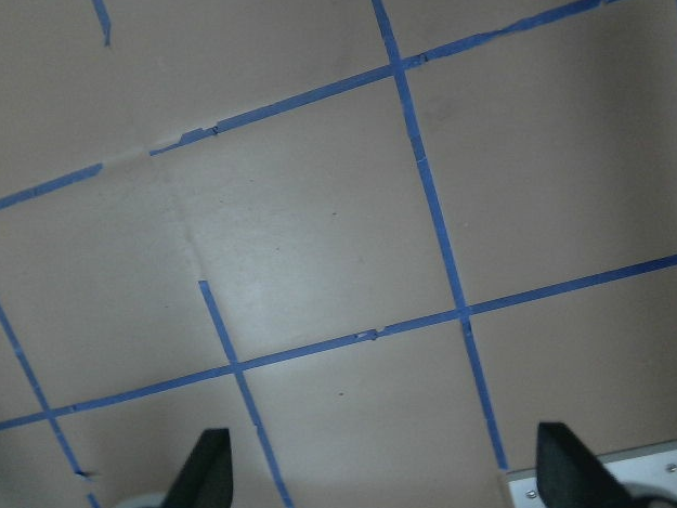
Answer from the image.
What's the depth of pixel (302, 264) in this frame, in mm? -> The camera is 505 millimeters from pixel (302, 264).
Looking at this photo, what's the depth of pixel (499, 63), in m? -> It's roughly 0.437 meters from the lens.
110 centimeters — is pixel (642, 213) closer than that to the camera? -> yes
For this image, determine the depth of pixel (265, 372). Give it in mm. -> 541 millimeters or so.
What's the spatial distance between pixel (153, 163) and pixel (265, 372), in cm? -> About 24.4 centimeters, straight-line.
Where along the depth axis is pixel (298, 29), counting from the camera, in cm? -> I'd estimate 44.9 centimeters.
